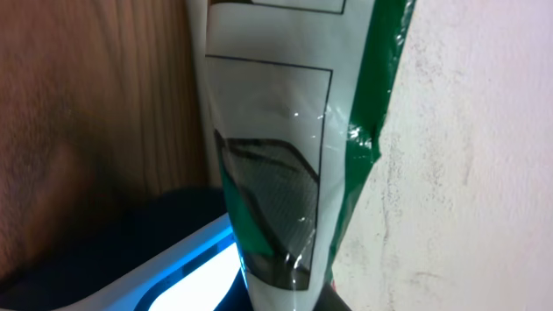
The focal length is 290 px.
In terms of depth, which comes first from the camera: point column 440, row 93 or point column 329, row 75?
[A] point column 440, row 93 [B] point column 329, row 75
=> B
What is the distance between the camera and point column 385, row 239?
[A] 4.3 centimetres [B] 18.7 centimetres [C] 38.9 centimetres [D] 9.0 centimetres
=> B
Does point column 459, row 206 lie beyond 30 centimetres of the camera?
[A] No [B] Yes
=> A
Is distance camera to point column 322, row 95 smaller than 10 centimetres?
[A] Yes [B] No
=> A
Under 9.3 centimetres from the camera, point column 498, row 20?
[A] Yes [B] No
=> B
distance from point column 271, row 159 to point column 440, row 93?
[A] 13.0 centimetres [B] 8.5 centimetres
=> A
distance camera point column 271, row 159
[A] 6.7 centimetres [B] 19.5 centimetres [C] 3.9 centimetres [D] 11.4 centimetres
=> A
